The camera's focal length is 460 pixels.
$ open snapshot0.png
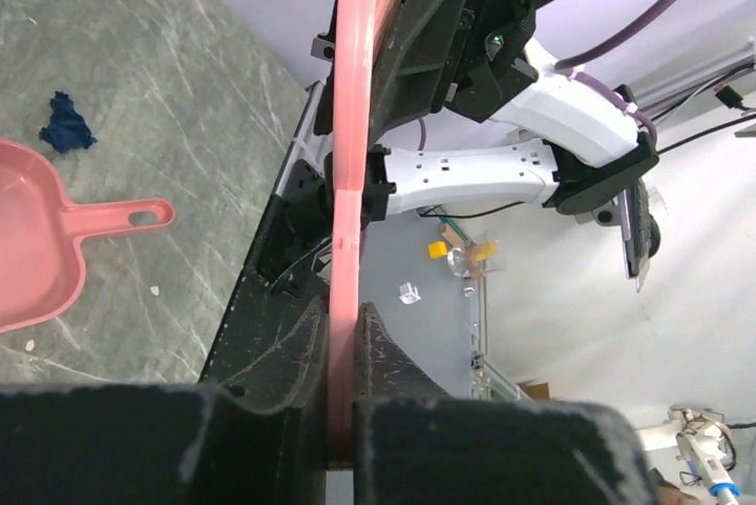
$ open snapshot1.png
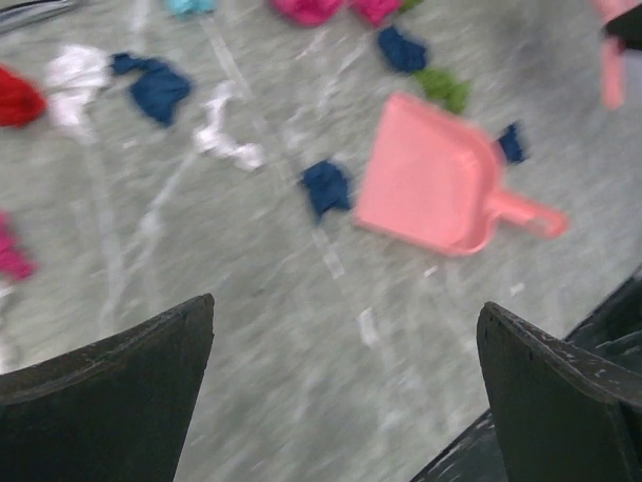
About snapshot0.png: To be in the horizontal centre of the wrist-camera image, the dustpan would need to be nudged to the right.
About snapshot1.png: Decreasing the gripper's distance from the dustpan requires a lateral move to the right.
